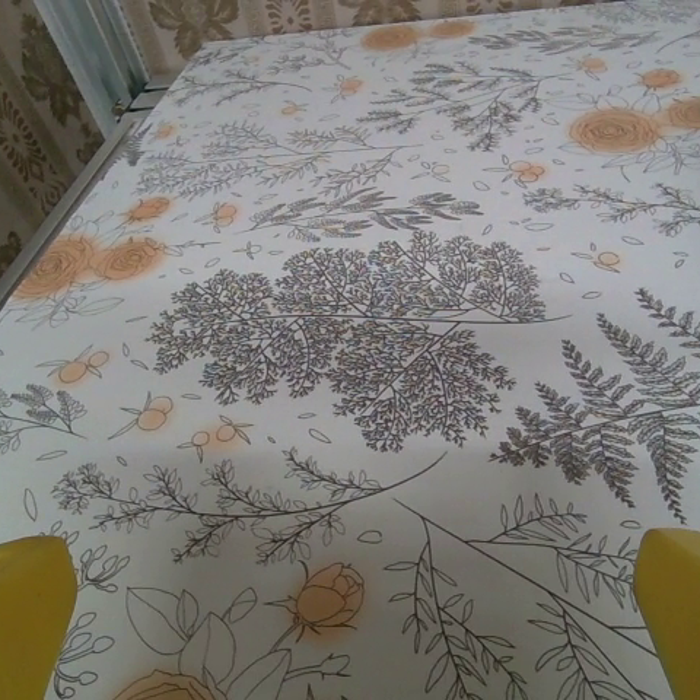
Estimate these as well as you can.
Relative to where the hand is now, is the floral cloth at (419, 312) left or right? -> right
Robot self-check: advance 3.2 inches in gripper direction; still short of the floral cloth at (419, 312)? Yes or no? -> Yes.
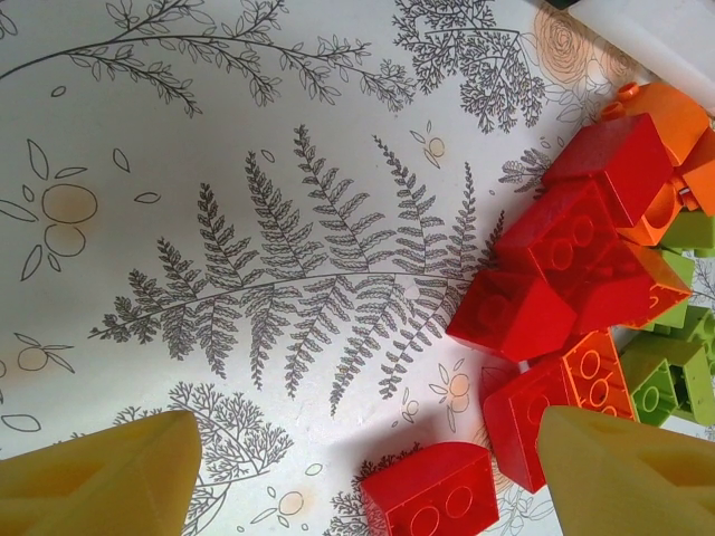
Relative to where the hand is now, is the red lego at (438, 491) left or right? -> right
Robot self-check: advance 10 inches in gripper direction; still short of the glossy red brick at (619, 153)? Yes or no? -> No.
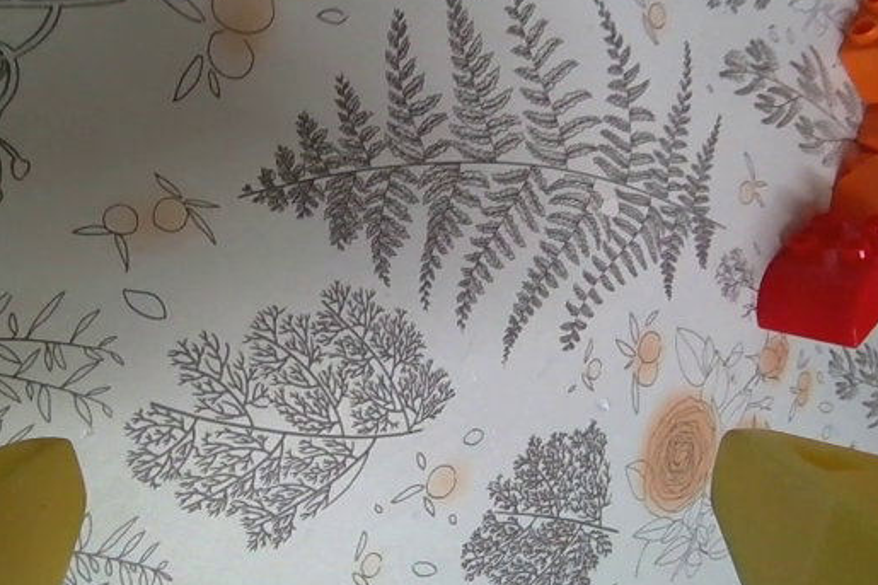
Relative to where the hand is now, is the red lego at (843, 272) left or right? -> right
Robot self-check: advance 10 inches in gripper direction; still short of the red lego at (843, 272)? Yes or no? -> No.
